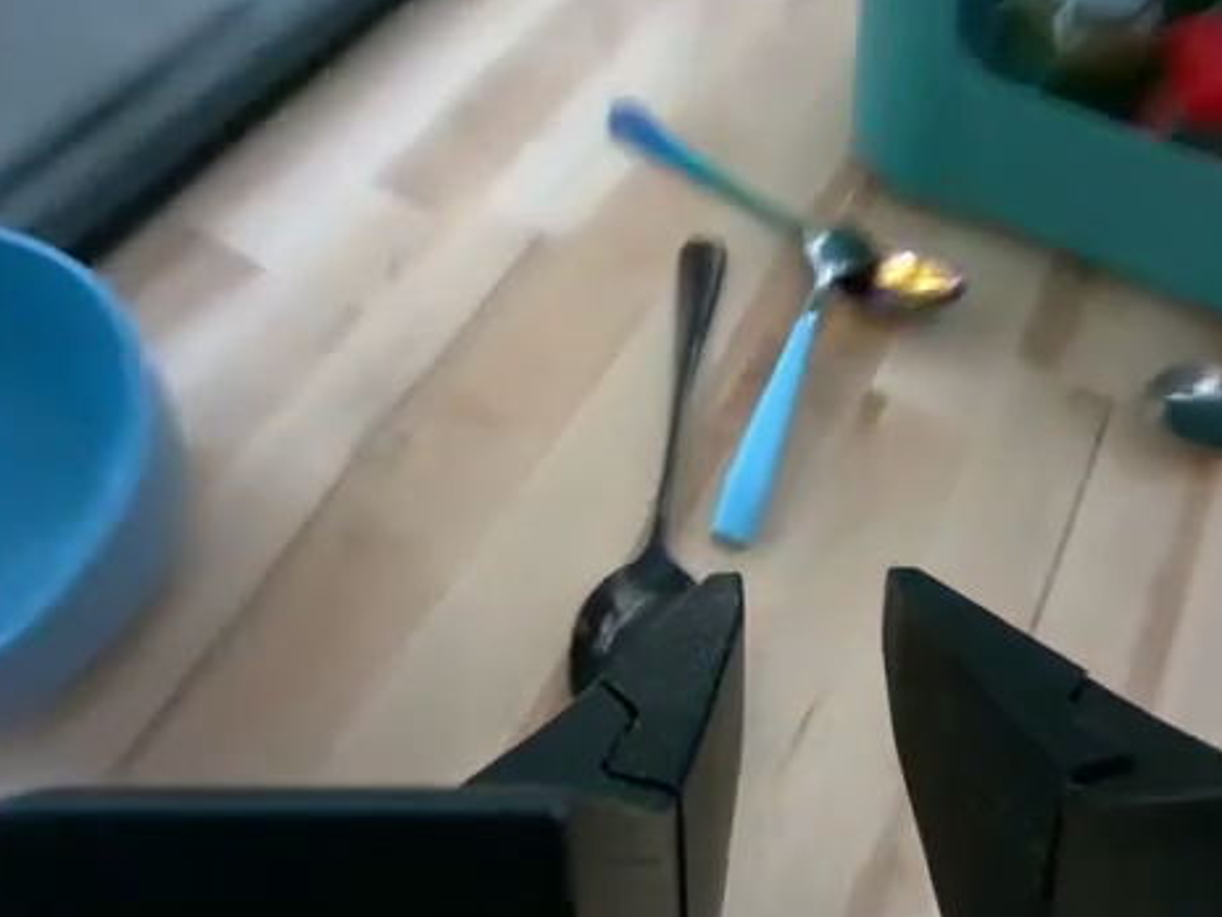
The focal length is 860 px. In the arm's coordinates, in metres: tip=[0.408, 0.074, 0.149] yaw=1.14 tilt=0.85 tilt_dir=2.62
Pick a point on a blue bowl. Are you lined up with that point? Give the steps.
Blue bowl: pixel (35, 496)
Spot straight below the gripper: (722, 781)
Error right in the picture: about -0.218 m
Error up in the picture: about 0.080 m
Picture right, in the arm's axes = (cos(yaw), sin(yaw)) = (cos(1.14), sin(1.14)) = (0.418, 0.909)
Picture up, in the arm's axes = (-sin(yaw), cos(yaw)) = (-0.909, 0.418)
Move = error right * picture right + error up * picture up = -0.218 * (0.418, 0.909) + 0.080 * (-0.909, 0.418) = (-0.164, -0.165) m
Target = tip + move = (0.408, 0.074) + (-0.164, -0.165) = (0.244, -0.091) m
Length of the move = sqrt((-0.164)^2 + (-0.165)^2) = 0.233 m
Lined up (within 0.02 m)? 0.233 >= 0.02, so no
